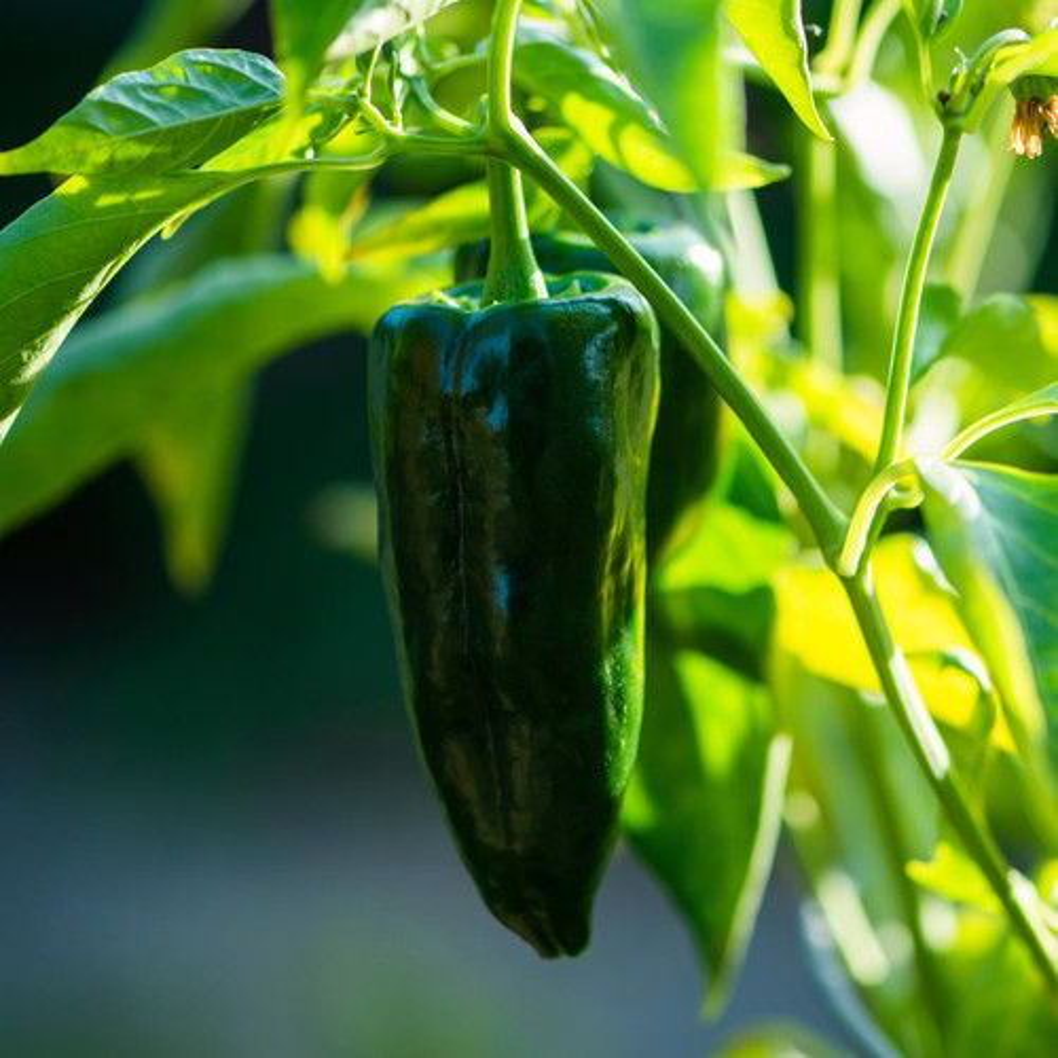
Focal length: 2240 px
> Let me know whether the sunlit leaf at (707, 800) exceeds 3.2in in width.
nope
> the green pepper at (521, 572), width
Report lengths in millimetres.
Roughly 45mm.
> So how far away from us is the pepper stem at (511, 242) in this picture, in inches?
Estimated at 15.6in.
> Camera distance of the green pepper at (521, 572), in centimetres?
About 39.6cm.
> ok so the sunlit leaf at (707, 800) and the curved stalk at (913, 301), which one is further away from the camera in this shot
The more distant is the sunlit leaf.
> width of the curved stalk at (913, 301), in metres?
Maybe 0.004m.
